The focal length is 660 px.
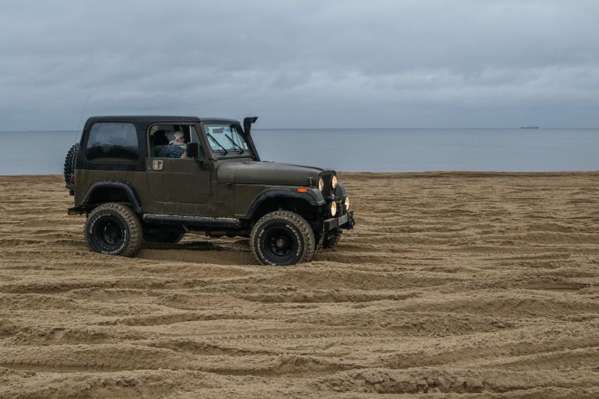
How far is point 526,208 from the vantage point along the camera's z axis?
12.4 m

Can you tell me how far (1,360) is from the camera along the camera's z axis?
15.0 feet

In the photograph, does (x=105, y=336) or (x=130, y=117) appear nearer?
(x=105, y=336)

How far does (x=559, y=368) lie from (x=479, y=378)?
669 mm

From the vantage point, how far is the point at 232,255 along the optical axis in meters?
8.29

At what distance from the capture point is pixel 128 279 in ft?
22.4

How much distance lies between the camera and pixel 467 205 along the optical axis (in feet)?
42.3

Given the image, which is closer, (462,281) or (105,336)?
(105,336)

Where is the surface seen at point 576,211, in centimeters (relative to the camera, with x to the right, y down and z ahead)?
(488, 21, 1168)

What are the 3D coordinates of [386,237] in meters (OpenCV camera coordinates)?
(1.24, 0.54, 9.38)

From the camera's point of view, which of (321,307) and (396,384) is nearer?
(396,384)

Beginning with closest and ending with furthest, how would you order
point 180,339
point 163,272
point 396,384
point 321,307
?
1. point 396,384
2. point 180,339
3. point 321,307
4. point 163,272

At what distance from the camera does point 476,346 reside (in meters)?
4.86

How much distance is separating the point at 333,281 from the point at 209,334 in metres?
2.00

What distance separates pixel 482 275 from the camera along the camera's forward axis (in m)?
7.01

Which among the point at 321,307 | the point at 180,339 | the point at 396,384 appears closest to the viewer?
the point at 396,384

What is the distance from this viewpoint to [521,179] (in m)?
19.5

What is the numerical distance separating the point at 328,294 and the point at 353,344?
4.58 feet

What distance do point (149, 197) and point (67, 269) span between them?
4.10ft

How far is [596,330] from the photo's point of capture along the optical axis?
5.19 m

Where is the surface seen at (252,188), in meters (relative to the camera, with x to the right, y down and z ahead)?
(-0.54, -0.13, 7.61)

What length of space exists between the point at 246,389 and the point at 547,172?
784 inches

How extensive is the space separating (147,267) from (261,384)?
11.6ft
